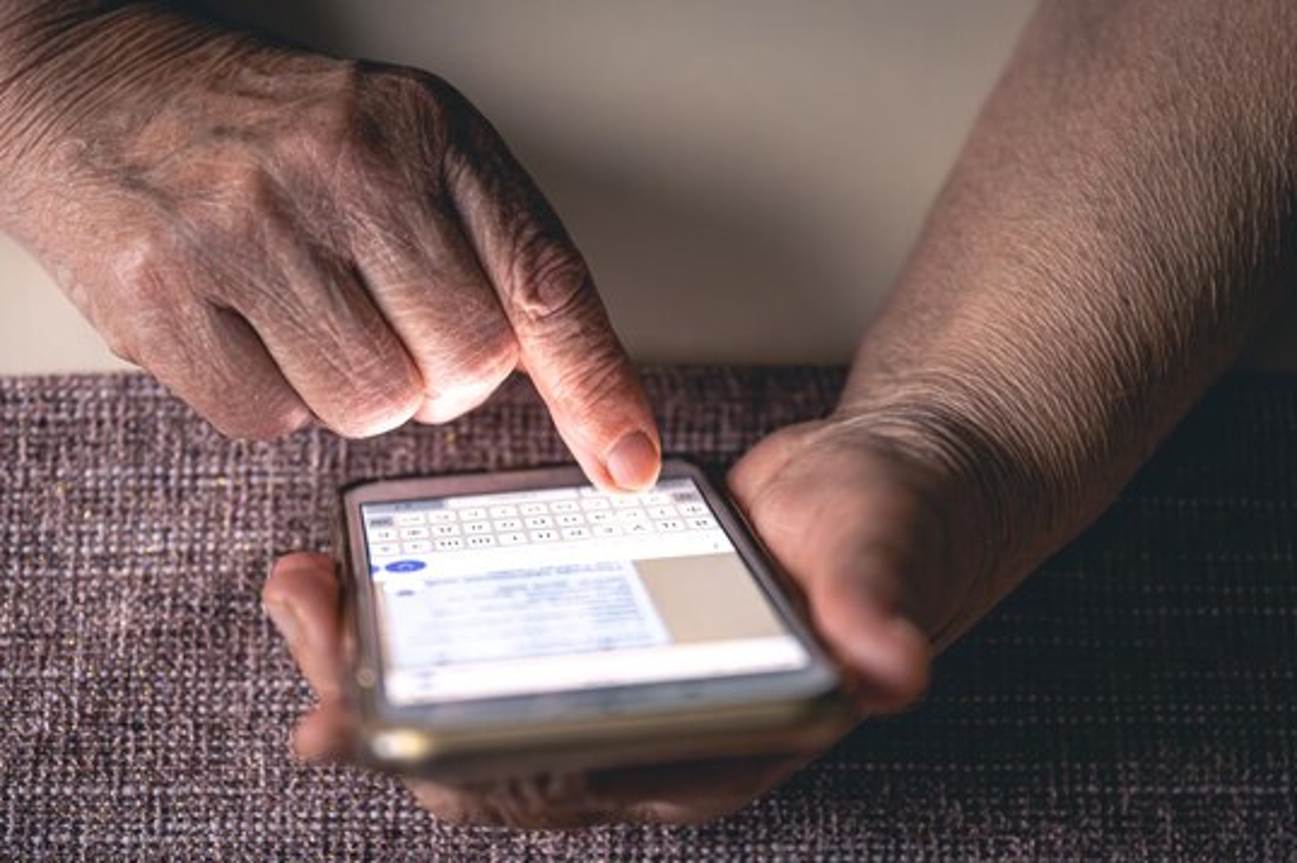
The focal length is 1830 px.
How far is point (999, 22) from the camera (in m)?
0.388
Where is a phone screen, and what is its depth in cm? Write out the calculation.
Position in the image: (565, 594)
Endpoints: (372, 584), (777, 608)
Size in the image = sqrt((777 - 372)^2 + (608 - 584)^2) = 406 px
Actual size ≈ 6.5 cm
Depth = focal length * actual size / size in the image = 1830 * 6.5 / 406 = 29.3 cm
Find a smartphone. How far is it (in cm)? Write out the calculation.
Position in the image: (572, 625)
Endpoints: (350, 601), (832, 664)
Size in the image = sqrt((832 - 350)^2 + (664 - 601)^2) = 486 px
Actual size ≈ 7.5 cm
Depth = focal length * actual size / size in the image = 1830 * 7.5 / 486 = 28.2 cm
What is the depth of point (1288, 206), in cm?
36.1
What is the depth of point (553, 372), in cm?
32.3
